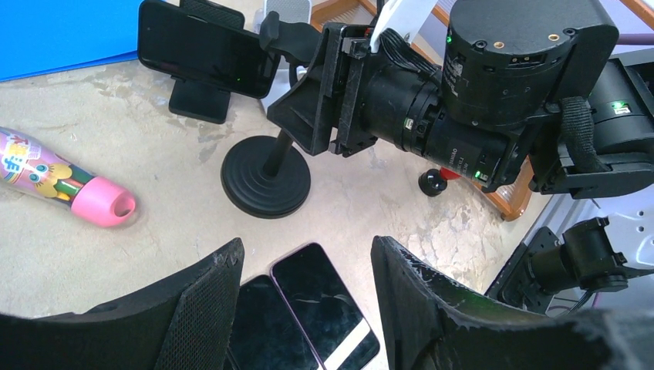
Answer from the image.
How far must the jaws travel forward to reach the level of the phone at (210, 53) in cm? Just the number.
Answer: 28.0
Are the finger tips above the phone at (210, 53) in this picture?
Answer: Nope
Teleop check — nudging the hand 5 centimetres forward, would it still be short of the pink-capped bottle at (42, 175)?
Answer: Yep
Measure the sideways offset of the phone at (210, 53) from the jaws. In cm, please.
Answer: left: 12.9
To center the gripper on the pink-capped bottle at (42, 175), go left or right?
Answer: left
